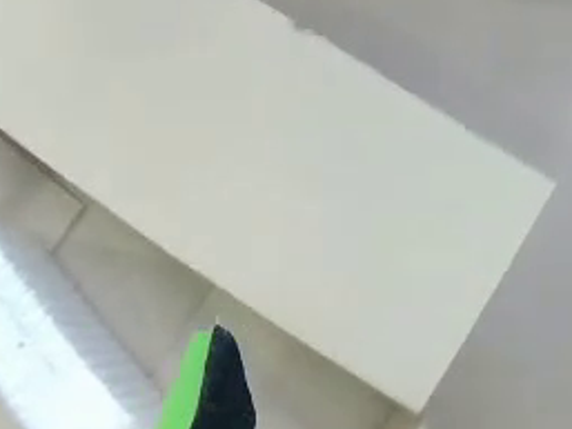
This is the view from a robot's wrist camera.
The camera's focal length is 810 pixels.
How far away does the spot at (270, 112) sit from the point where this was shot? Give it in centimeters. 36.7 cm
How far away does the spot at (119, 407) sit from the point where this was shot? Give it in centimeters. 38.2 cm
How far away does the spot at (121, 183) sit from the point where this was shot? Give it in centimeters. 37.0 cm
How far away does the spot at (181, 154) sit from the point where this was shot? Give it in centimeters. 36.9 cm
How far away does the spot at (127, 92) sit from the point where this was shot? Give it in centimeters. 37.4 cm
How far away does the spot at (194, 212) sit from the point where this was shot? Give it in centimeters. 36.5 cm
